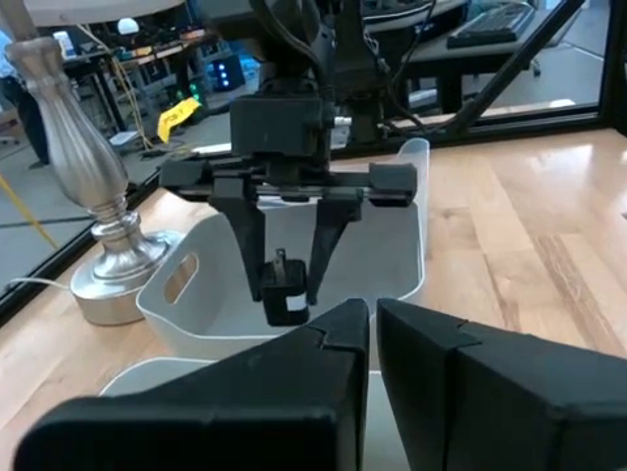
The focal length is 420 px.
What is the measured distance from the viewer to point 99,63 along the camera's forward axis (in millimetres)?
4432

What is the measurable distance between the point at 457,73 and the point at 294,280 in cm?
96.4

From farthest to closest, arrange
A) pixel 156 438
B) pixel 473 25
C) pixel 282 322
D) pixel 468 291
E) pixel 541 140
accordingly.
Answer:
1. pixel 473 25
2. pixel 541 140
3. pixel 468 291
4. pixel 282 322
5. pixel 156 438

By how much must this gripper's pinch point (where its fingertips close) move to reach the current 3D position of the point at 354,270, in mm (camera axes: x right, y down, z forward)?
(25, 12, 287)

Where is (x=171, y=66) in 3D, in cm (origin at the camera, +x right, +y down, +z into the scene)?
(-158.0, -189.2, 479.1)

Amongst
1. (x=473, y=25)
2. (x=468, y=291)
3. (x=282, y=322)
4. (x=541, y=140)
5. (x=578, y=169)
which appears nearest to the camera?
(x=282, y=322)

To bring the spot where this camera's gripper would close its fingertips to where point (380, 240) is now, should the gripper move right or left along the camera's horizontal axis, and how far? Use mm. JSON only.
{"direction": "right", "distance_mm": 46}

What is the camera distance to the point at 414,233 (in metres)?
0.36

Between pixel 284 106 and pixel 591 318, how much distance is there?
0.886 ft

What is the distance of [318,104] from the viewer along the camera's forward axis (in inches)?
9.51

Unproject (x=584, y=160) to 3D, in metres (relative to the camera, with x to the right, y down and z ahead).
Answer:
(0.356, -0.099, 0.541)

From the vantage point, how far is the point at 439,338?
0.222 feet

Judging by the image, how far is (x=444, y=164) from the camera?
613 mm

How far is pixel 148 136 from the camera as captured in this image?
183.61 inches

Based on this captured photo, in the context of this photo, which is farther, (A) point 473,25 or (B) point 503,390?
(A) point 473,25

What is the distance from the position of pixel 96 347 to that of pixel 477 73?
1031 millimetres

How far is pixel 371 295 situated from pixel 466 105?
41.8cm

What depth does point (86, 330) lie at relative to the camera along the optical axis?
1.391ft

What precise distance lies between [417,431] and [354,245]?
0.31 metres

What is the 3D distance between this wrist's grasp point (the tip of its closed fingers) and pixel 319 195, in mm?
172

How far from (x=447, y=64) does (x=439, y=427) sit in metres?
1.14

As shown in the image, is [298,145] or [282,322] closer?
[298,145]

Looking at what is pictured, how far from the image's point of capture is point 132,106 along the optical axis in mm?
4604

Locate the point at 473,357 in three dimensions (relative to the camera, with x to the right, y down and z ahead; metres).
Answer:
(0.022, 0.017, 0.056)

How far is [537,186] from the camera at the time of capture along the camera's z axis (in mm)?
500

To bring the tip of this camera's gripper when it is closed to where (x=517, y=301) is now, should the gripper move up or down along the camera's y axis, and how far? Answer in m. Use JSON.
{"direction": "down", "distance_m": 0.033}

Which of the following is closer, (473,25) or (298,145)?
(298,145)
